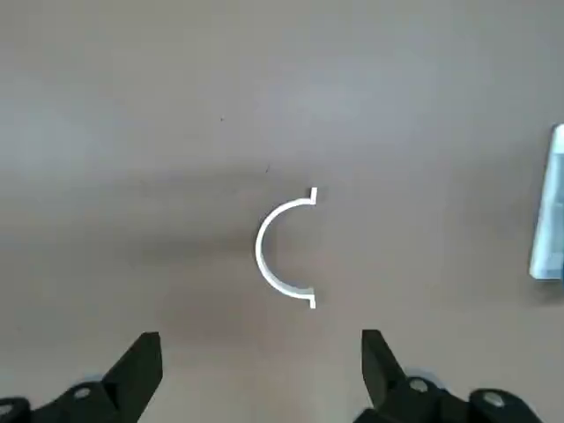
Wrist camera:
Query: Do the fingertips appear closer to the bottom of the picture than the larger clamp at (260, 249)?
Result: Yes.
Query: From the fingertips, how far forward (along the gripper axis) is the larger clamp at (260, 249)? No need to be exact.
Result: About 38 cm.
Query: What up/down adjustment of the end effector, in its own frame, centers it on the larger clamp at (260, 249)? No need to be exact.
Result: Move 5 cm down.
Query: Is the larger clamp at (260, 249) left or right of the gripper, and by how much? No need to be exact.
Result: Probably 3 cm to the left.
